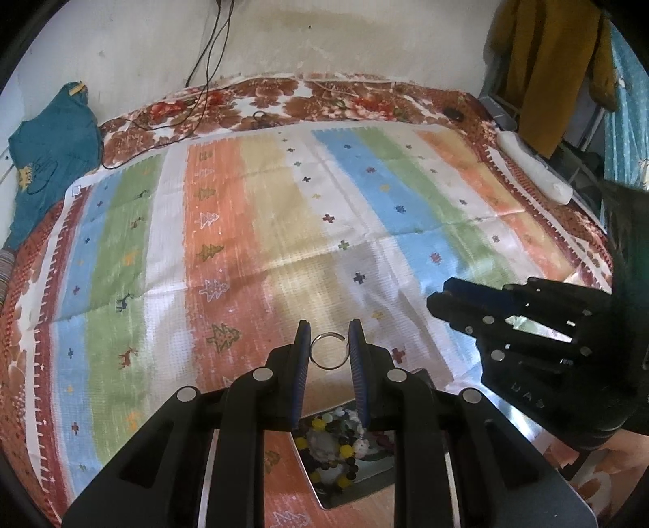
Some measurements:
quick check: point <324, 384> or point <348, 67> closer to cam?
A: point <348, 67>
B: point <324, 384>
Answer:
B: point <324, 384>
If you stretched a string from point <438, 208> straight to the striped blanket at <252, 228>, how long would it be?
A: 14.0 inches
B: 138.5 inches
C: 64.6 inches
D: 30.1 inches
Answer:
A: 14.0 inches
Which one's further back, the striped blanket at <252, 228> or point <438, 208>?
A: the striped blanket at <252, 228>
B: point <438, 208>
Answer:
B: point <438, 208>
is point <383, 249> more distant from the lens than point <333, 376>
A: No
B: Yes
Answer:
B: Yes
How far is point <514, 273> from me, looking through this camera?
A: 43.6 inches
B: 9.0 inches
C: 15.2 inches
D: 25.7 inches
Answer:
C: 15.2 inches
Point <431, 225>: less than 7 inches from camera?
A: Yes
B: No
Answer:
B: No
